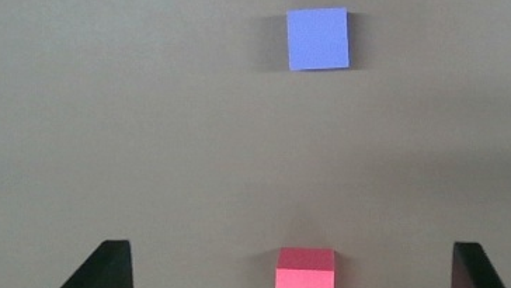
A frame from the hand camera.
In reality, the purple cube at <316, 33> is 5.9 cm wide.
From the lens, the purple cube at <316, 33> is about 55.0 cm away.
